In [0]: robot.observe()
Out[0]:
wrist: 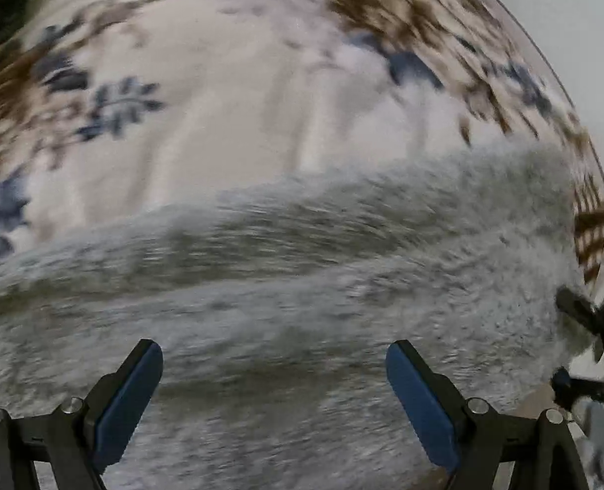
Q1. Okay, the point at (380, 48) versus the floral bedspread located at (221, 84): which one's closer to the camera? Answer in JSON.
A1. {"answer": "floral bedspread located at (221, 84)"}

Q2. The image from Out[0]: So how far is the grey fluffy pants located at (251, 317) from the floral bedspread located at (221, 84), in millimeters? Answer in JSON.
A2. {"answer_mm": 168}

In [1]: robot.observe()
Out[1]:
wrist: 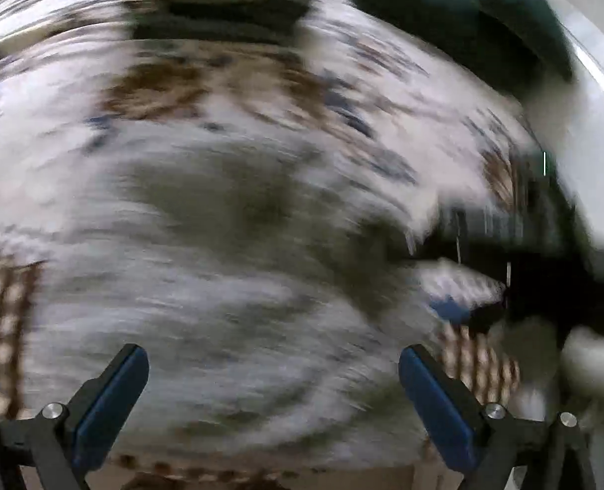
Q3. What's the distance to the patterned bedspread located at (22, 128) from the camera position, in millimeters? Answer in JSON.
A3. {"answer_mm": 262}

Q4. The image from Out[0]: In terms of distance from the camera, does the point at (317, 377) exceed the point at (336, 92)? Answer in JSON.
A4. {"answer": false}

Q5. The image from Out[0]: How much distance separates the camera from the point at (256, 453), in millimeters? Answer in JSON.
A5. {"answer_mm": 151}

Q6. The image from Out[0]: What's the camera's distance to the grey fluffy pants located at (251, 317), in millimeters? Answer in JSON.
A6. {"answer_mm": 161}

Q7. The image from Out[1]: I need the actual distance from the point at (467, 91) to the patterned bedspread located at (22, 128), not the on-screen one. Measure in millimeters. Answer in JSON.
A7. {"answer_mm": 961}

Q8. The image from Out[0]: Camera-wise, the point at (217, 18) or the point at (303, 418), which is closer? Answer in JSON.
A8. {"answer": "point at (303, 418)"}

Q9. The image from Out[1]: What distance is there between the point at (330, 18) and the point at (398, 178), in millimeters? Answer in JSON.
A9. {"answer_mm": 512}

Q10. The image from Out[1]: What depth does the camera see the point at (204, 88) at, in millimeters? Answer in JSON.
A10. {"answer_mm": 370}

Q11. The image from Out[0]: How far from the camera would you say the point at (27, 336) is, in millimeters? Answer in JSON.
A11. {"answer_mm": 135}

